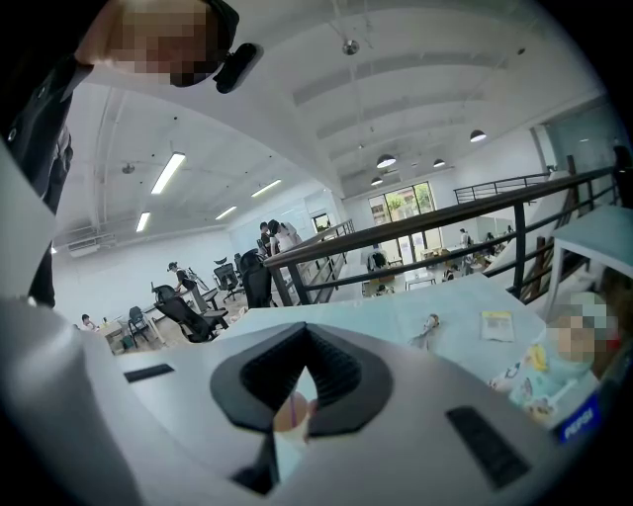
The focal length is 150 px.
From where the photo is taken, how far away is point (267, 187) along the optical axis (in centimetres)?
437.9

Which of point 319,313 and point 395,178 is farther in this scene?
point 395,178

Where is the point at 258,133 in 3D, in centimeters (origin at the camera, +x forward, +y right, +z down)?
(116.7, -50.3, -113.5)

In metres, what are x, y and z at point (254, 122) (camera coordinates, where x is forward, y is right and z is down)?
(0.999, -0.486, -1.124)

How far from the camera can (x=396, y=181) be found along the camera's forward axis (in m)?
5.677

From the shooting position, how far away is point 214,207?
218.00 inches

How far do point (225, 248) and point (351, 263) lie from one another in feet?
18.246

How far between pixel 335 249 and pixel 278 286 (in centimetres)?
47.6

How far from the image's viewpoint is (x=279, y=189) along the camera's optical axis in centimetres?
529.1

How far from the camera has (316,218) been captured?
5307mm

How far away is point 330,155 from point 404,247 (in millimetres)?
5762

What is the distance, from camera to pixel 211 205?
526.8 centimetres

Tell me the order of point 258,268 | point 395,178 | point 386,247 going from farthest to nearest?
point 386,247 > point 395,178 > point 258,268

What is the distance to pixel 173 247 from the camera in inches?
170.11

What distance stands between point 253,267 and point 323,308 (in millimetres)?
709

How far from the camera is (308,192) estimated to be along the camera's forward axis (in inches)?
201.14

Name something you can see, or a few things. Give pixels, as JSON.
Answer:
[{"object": "cup", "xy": [288, 415]}]

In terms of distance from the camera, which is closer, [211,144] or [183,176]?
[211,144]
